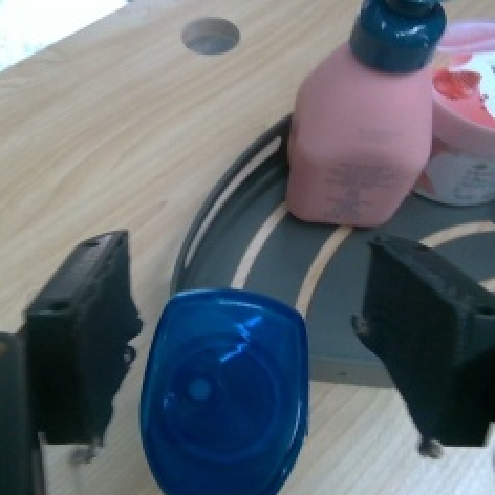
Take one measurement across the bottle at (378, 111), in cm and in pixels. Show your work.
True size ≈ 6.7 cm
Edge pixels: (297, 102), (430, 117)
Apparent size = √((430 − 297)² + (117 − 102)²) = 134 px
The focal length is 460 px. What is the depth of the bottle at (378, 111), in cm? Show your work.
Depth = focal length × true size ÷ apparent size = 460 × 6.7 ÷ 134 = 23.0 cm
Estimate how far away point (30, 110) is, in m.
0.348
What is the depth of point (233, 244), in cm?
28.9
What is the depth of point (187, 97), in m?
0.353
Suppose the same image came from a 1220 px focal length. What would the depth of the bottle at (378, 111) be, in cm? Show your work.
Depth = focal length × true size ÷ apparent size = 1220 × 6.7 ÷ 134 = 61.0 cm
